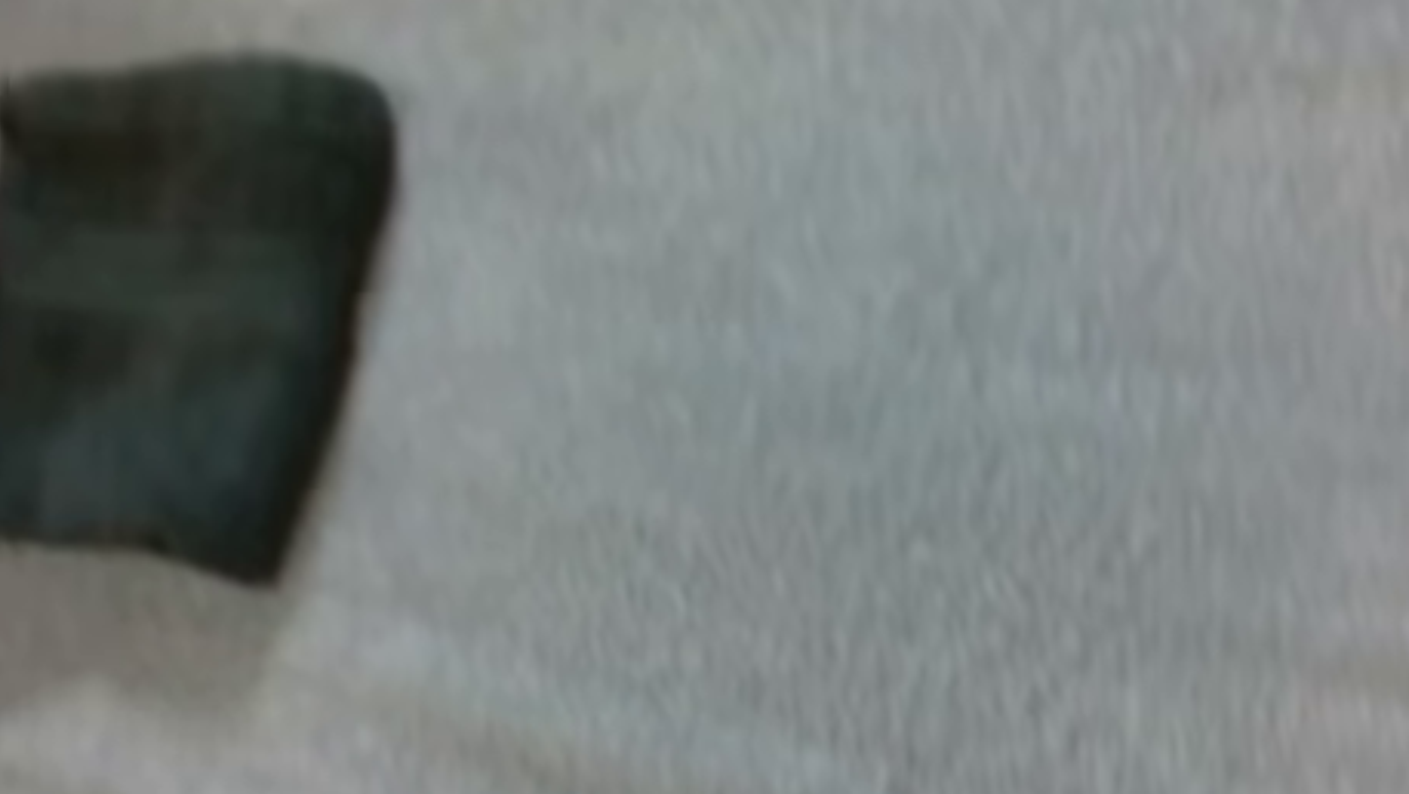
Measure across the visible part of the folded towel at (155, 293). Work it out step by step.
True span ≈ 15.3 cm
Opposite edges: (94, 546), (213, 59)
Span in the image = √((213 − 94)² + (546 − 59)²) = 501 px
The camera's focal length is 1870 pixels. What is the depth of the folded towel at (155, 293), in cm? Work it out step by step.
Depth = focal length × true span ÷ span in the image = 1870 × 15.3 ÷ 501 = 57.1 cm
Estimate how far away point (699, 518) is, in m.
0.48
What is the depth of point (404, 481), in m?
0.52
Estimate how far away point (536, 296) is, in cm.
52.6
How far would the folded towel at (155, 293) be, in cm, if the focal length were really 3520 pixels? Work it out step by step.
Depth = focal length × true span ÷ span in the image = 3520 × 15.3 ÷ 501 = 107.5 cm
